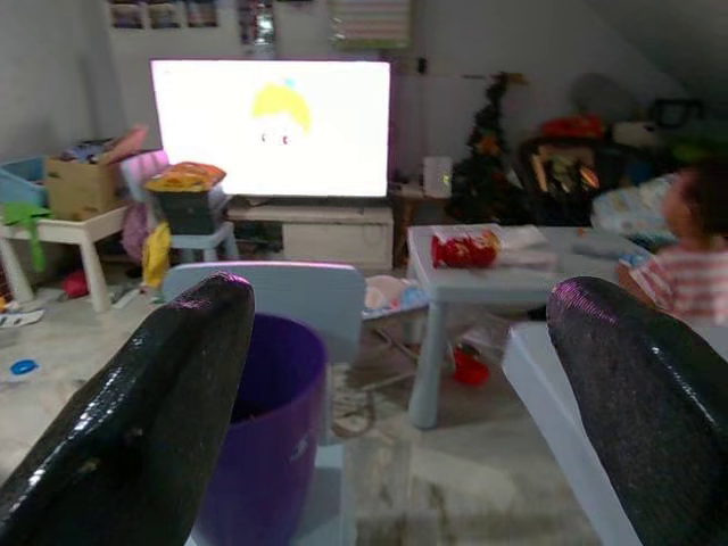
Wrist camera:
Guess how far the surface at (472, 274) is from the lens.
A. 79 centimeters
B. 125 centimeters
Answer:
B.
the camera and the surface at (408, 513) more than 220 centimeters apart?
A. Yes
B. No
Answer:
B.
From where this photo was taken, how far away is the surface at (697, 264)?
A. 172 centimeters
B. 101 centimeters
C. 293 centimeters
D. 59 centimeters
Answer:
B.
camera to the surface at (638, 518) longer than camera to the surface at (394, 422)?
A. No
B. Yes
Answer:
A.
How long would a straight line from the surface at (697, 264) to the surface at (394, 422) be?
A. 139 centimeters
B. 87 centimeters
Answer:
B.
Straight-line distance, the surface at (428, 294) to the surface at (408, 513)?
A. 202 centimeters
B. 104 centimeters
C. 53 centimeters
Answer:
C.
